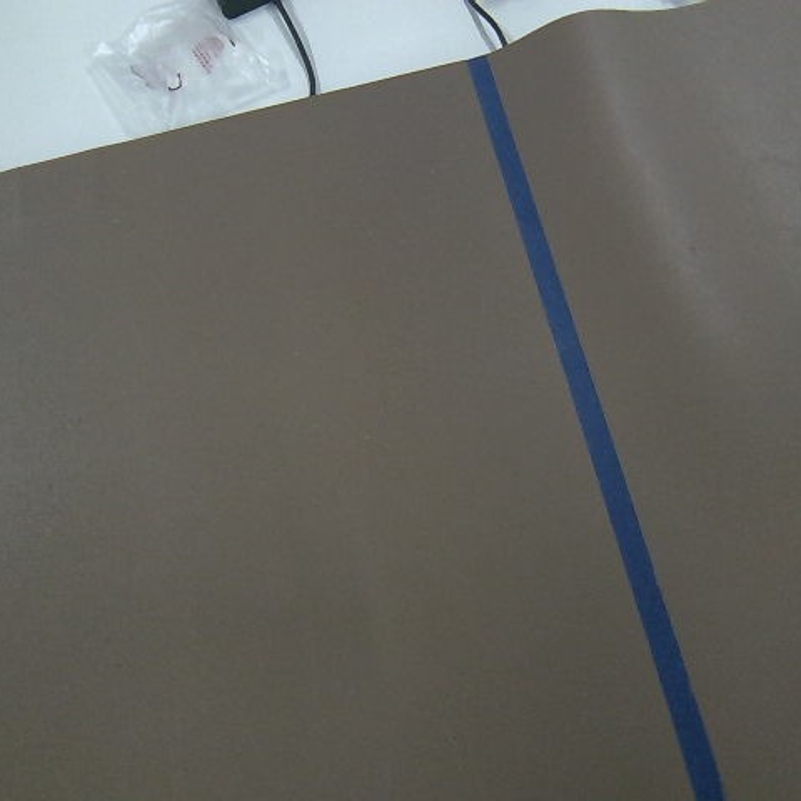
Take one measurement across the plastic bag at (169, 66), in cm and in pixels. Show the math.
Physical span ~ 10.7 cm
Endpoints: (99, 87), (249, 44)
Span in pixels = sqrt((249 - 99)**2 + (87 - 44)**2) = 156 px
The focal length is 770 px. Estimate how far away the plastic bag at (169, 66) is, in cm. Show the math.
Depth = focal length * physical span / span in pixels = 770 * 10.7 / 156 = 52.8 cm
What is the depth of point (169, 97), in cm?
52.4
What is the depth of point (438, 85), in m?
0.38
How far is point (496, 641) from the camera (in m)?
0.29
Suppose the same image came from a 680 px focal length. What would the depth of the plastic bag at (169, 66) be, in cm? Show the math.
Depth = focal length * physical span / span in pixels = 680 * 10.7 / 156 = 46.6 cm
